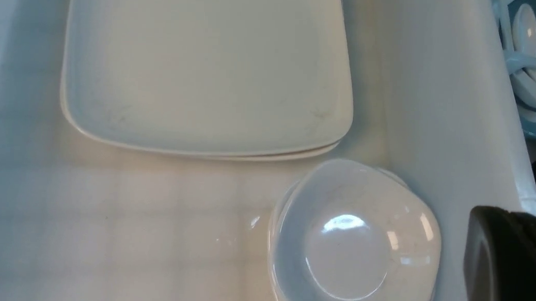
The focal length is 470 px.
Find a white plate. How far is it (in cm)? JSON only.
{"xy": [207, 72], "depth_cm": 41.0}
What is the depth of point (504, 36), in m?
0.54
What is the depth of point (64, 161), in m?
0.36
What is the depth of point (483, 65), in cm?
34.5
